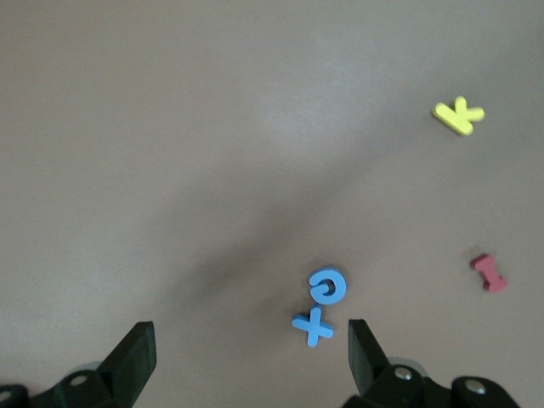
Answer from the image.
Q1. In three-dimensional space, how far apart are the point at (189, 280) and the point at (196, 286), in cm? Just the number.
A1. 0.8

Q2. What depth would a depth sensor at the camera report for the point at (326, 25), in cm? Just the number.
A2. 26.0

Q3. Estimate the distance that separates the point at (242, 190) and the point at (474, 257). Answer in cm. Just the number.
A3. 20.9

Q4. Work out how far the point at (496, 73) is from the camera's viewpoint. Answer in cm. Just the number.
A4. 25.8

